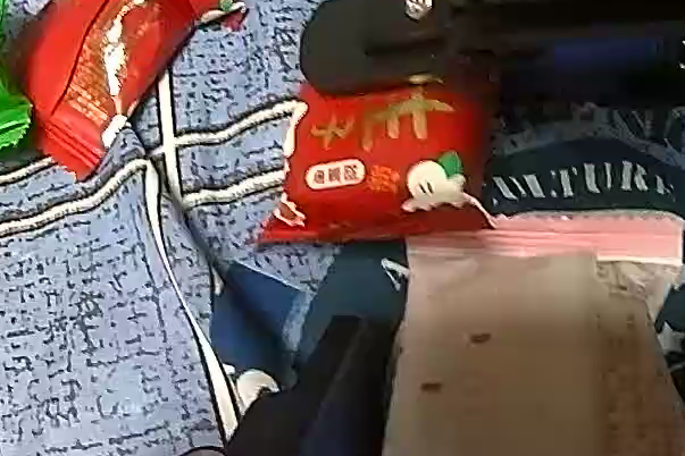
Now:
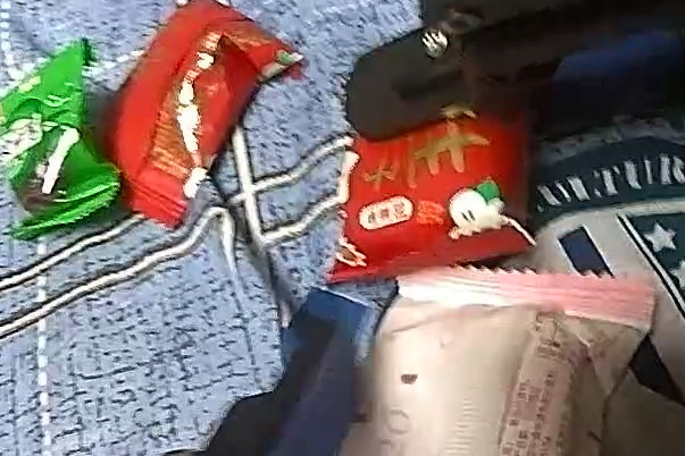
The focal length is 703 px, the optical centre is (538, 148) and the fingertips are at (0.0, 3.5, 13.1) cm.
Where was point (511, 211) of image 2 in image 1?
[472, 190]
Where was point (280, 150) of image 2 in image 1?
[208, 104]
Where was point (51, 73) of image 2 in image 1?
out of view
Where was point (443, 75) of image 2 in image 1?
[419, 39]
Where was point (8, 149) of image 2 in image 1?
out of view
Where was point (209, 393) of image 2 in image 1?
[114, 370]
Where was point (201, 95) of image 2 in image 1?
[130, 34]
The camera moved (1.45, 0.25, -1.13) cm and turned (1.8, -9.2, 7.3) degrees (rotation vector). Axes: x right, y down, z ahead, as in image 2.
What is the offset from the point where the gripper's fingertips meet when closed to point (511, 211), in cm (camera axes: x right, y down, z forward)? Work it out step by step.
In image 1: (472, 190)
Lens distortion: small
Without the rotation = (472, 190) rotated by (-1.8, 9.2, -7.3) degrees = (592, 213)
Disparity in x = 592 − 511 = 81 px
Pixels from centre = 592 − 538 = 54 px
Depth = (focal length × move right − pixels from centre × move ahead) / disparity = (703 × 1.45 − 54 × (-1.13)) / 81 = (1019.35 − (-61.02)) / 81 = 1080.37 / 81 = 13.3 cm
Right of the camera = (x − centre x) × depth / focal length = (511 − 538) × 13.3 / 703 = -0.5 cm
Down from the camera = (y − centre y) × depth / focal length = (211 − 148) × 13.3 / 703 = 1.2 cm
Offset = (right, down, depth) − fingertips = (-0.5, 1.2, 13.3) − (0.0, 3.5, 13.1) = (-0.5, -2.3, 0.2) cm
Between the fingers? no
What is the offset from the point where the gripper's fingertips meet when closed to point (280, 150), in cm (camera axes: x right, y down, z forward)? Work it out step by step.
In image 1: (208, 104)
Lens distortion: too large to triangulate
Depth by eye ≈ 17.3 cm
Right of the camera ≈ -6.7 cm
Down from the camera ≈ 0.0 cm
Offset = (right, down, depth) − fingertips = (-6.7, 0.0, 17.3) − (0.0, 3.5, 13.1) = (-6.7, -3.5, 4.2) cm
Between the fingers? no
